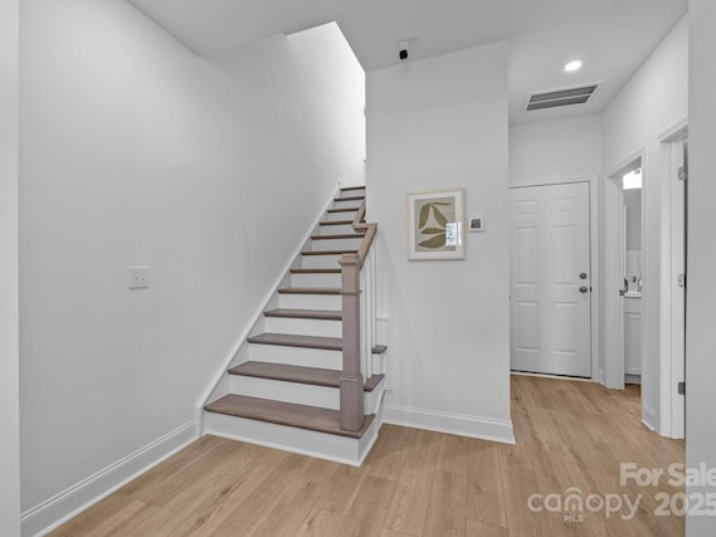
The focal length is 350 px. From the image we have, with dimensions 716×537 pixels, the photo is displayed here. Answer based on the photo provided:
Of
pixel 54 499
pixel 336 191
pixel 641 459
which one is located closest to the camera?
pixel 54 499

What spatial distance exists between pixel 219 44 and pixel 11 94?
4.55 feet

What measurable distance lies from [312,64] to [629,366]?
14.9 feet

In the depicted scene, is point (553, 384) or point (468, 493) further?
point (553, 384)

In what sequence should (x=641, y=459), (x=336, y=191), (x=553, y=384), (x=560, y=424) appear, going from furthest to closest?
1. (x=336, y=191)
2. (x=553, y=384)
3. (x=560, y=424)
4. (x=641, y=459)

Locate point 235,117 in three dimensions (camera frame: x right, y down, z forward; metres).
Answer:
(-0.93, -1.15, 2.63)

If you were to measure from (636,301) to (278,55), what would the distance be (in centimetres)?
409

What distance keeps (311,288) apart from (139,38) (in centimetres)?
210

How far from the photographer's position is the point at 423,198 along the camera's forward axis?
2.48 m

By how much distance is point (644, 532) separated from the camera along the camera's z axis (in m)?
1.51

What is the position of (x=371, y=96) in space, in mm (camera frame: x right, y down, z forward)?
(100, -1291, 2612)

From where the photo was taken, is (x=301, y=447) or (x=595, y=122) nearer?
(x=301, y=447)

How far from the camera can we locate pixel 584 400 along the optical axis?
2.97 m

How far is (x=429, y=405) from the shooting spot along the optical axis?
247cm

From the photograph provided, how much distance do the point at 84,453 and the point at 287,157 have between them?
8.92ft

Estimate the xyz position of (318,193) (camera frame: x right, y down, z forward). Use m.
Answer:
(-0.46, -0.88, 4.04)

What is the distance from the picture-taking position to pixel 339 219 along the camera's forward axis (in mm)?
4167

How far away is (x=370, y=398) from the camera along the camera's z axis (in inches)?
89.6

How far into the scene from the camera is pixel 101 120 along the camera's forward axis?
5.48 feet

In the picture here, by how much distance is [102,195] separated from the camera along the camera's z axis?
5.49 ft

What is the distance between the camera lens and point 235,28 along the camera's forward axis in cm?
203

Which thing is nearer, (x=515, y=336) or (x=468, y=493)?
(x=468, y=493)

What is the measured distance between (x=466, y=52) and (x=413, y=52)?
0.35 m
